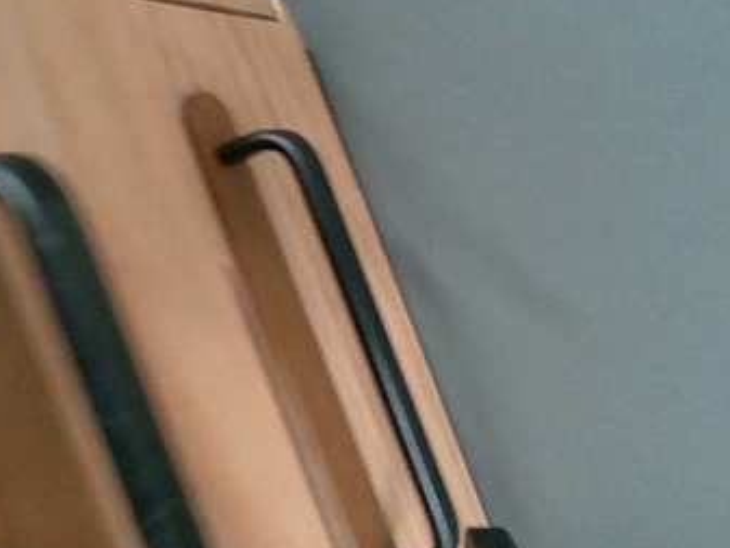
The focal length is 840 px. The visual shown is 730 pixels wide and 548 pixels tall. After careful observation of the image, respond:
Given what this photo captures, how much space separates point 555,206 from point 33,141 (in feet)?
0.811

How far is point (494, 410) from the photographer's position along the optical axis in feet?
1.366

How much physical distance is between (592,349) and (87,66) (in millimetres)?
259

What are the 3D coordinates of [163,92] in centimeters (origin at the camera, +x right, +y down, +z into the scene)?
(-6.9, -6.2, 27.8)

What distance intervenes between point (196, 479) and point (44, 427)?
63 mm

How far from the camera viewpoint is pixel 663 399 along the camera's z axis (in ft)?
1.281

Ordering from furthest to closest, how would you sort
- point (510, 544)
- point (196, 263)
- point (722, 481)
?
point (722, 481) > point (196, 263) > point (510, 544)

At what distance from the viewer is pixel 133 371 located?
0.161 m

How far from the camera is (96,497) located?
0.569 ft

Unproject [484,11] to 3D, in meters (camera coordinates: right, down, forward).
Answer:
(0.053, -0.118, 0.382)

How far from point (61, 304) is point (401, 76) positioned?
0.894ft

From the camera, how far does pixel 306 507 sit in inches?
10.78

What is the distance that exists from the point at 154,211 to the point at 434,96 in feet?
0.608

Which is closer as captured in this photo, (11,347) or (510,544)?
(510,544)

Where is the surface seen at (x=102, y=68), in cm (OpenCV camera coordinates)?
(-8.1, -6.4, 25.1)

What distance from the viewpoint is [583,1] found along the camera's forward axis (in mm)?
368

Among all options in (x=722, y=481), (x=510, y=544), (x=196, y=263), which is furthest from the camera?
(x=722, y=481)

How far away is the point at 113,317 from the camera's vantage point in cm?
16.2

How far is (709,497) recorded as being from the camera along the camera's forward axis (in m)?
0.392

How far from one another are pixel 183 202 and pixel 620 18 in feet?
0.693

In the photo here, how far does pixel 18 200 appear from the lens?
0.519 feet

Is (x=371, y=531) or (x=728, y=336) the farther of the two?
(x=728, y=336)

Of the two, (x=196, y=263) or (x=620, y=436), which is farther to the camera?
(x=620, y=436)
